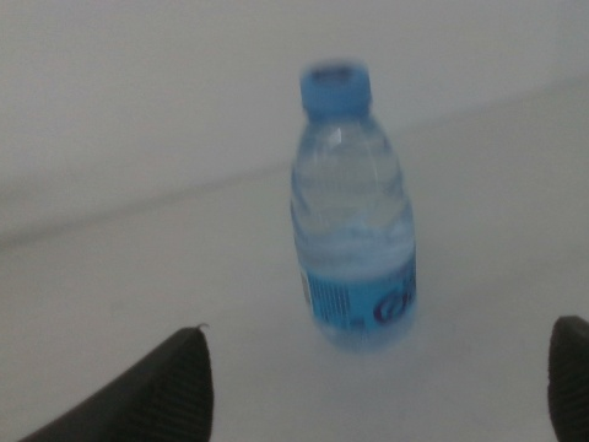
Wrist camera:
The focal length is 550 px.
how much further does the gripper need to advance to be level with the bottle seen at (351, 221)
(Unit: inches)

Approximately 6.0in.

